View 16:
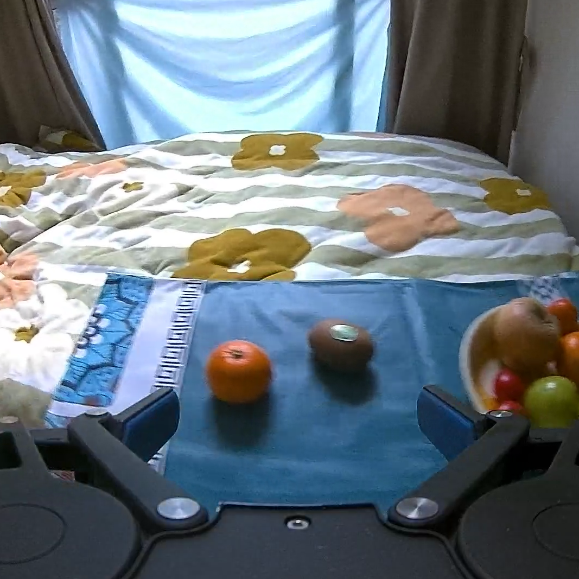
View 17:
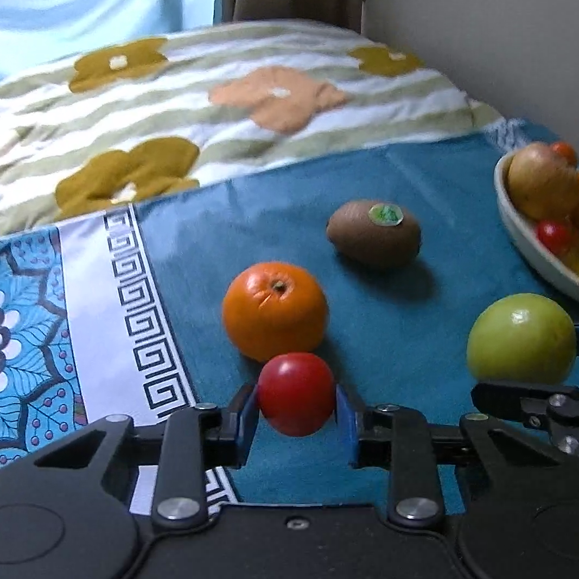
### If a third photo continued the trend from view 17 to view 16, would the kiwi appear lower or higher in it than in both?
lower

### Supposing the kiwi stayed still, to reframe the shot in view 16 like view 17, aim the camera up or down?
down

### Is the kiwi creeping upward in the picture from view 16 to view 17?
yes

